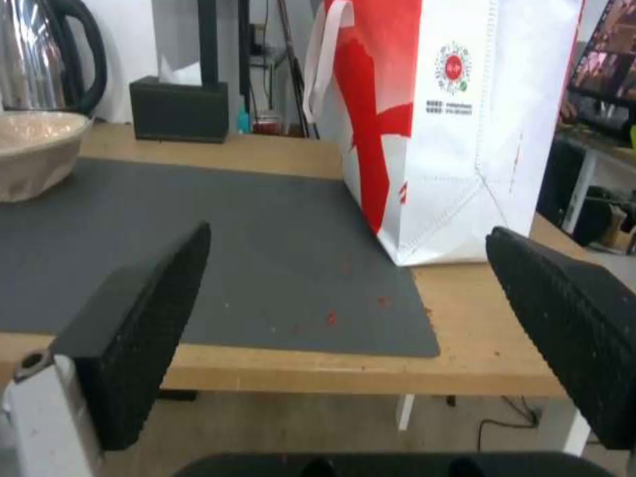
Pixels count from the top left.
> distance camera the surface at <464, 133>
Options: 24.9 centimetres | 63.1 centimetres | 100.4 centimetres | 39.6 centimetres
39.6 centimetres
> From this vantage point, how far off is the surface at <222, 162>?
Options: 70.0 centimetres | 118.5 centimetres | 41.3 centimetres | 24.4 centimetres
70.0 centimetres
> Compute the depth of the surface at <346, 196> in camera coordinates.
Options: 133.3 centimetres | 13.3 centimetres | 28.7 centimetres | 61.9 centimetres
61.9 centimetres
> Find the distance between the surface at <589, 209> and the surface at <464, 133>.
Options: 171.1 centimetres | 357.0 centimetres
171.1 centimetres
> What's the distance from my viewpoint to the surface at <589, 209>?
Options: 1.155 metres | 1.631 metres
1.631 metres
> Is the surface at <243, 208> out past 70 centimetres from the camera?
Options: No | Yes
No
